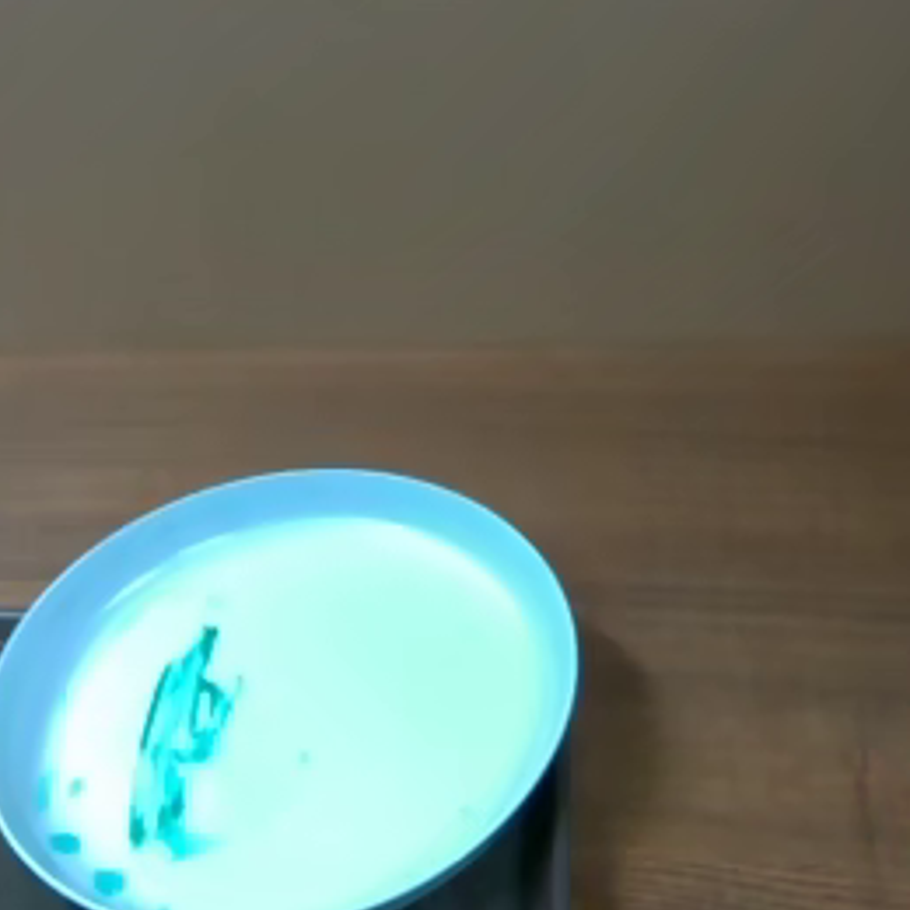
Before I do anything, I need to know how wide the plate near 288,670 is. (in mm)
176 millimeters
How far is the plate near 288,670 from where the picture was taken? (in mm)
368 millimeters
